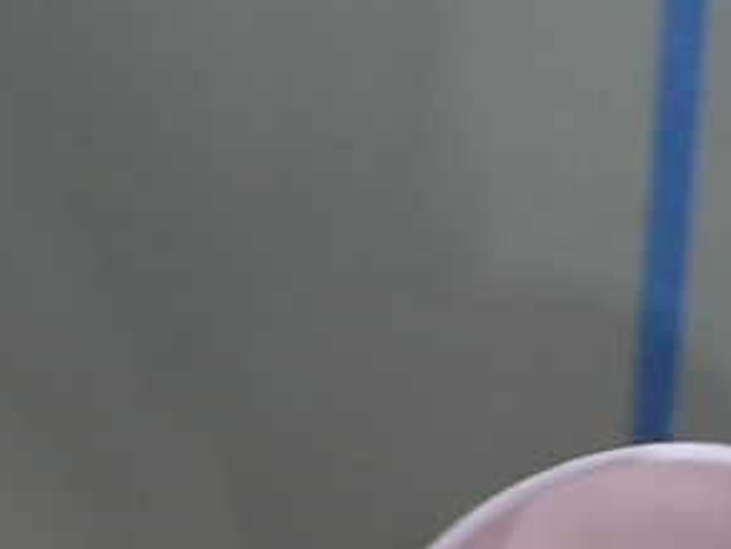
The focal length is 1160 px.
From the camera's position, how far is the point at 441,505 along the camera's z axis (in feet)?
0.817

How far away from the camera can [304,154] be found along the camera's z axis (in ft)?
0.817

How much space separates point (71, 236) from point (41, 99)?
1.16 inches

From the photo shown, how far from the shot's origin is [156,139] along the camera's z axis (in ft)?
0.820

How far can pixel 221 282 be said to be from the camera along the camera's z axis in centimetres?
25.0

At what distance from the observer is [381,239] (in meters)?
0.249

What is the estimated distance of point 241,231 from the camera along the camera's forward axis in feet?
0.818

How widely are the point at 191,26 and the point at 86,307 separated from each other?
0.063 m

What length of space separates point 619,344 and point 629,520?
0.038 metres

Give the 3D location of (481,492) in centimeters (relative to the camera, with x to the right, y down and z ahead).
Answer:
(2.5, 4.7, 24.9)

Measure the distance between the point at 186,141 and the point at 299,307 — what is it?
4.2cm

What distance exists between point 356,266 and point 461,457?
1.84 inches

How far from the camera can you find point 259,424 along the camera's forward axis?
0.819 ft

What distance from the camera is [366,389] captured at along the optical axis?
0.817ft

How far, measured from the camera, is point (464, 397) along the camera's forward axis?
0.816 feet

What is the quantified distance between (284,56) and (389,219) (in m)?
0.041

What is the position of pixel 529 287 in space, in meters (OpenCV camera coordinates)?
(0.035, 0.003, 0.248)

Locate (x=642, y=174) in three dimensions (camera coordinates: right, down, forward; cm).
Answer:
(6.0, -2.2, 24.8)
